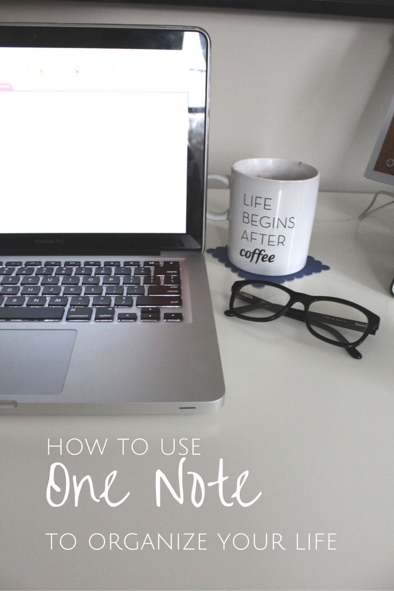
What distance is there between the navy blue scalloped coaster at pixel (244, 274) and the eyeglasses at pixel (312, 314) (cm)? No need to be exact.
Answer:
The distance is about 10 cm.
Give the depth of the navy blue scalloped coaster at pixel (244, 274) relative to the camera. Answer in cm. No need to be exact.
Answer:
Looks like 65 cm.
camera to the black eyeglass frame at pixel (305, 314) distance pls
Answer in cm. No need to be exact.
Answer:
It's 56 cm away.
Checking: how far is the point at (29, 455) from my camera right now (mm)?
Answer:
442 mm from the camera.
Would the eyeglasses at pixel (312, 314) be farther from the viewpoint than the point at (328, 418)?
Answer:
yep
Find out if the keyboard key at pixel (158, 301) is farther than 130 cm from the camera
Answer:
nope
